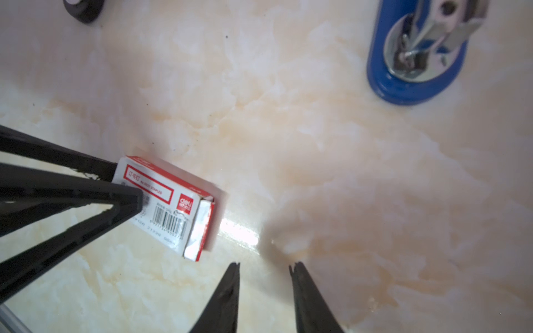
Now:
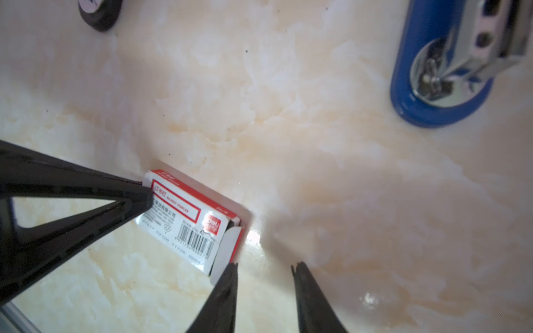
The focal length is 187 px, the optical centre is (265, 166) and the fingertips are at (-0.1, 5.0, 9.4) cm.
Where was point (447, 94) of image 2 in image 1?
[422, 70]
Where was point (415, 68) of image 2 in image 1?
[390, 46]
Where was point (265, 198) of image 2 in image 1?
[246, 183]
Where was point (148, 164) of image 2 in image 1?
[130, 153]
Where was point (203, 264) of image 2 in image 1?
[178, 246]
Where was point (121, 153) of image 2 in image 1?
[106, 144]
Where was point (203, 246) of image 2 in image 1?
[177, 226]
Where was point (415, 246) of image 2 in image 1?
[395, 225]
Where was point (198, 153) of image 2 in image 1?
[181, 141]
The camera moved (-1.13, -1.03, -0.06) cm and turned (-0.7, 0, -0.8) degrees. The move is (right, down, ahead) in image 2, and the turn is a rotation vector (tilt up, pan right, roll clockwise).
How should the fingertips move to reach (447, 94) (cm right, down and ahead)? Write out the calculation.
Match in image 1: (422, 70)
Lens distortion: small, but non-square pixels can throw off triangulation
Depth by eye ≈ 8.2 cm
Right of the camera ≈ 8.0 cm
Down from the camera ≈ -3.0 cm
From the fingertips = (right, down, depth) - fingertips = (8.0, -3.0, 8.2) - (-0.1, 5.0, 9.4) = (8.1, -8.0, -1.2) cm
Between the fingers? no
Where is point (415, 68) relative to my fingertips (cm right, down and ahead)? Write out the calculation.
Match in image 1: (390, 46)
Lens distortion: small
Corrected for the turn = (390, 46) rotated by (0.7, 0, 0.8) degrees = (393, 45)
Shift in y = 45 - 68 = -23 px
Pixels from centre = 45 - 166 = -121 px
Depth = (focal length * move down - pixels from centre * move ahead) / shift = (187 * (-1.03) - (-121) * (-0.06)) / (-23) = (-192.61 - 7.26) / (-23) = -199.87 / (-23) = 8.7 cm
Right of the camera ≈ 7.0 cm
Down from the camera ≈ -4.3 cm
From the fingertips = (right, down, depth) - fingertips = (7.0, -4.3, 8.7) - (-0.1, 5.0, 9.4) = (7.1, -9.3, -0.7) cm
Between the fingers? no
